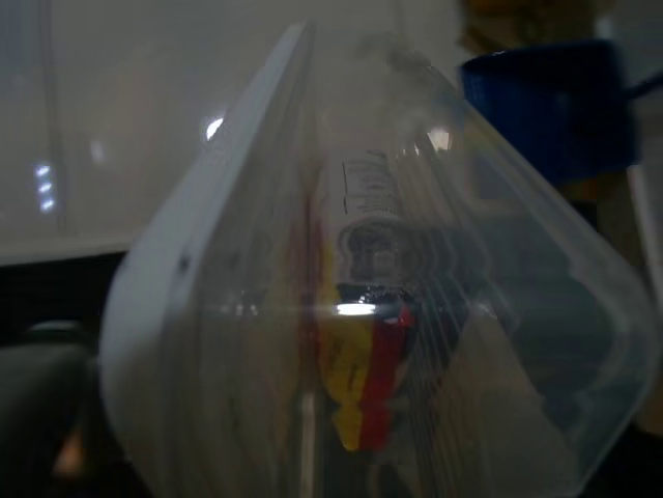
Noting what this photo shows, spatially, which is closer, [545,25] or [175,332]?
[175,332]

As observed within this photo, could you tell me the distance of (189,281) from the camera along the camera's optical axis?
0.338 feet

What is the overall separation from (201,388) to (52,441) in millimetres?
41

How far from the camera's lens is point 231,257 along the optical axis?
141 millimetres

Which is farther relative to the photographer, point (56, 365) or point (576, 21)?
point (576, 21)

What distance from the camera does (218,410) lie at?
0.122m

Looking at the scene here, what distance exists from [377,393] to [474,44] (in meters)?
0.921

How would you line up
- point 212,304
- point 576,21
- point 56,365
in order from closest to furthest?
point 56,365
point 212,304
point 576,21

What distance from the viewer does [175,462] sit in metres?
0.108

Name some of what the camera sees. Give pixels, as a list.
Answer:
- white lid (364,302)

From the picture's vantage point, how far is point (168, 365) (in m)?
0.099

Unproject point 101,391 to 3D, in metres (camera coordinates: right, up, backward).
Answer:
(-0.050, -0.033, -0.092)

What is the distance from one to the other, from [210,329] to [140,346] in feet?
0.127

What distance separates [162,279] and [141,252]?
0.058 feet

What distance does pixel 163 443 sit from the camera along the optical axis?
4.08 inches

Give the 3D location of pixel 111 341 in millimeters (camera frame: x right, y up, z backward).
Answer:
(-46, -21, -88)

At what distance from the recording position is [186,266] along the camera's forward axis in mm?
114

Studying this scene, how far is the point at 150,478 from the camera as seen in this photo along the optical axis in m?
0.105
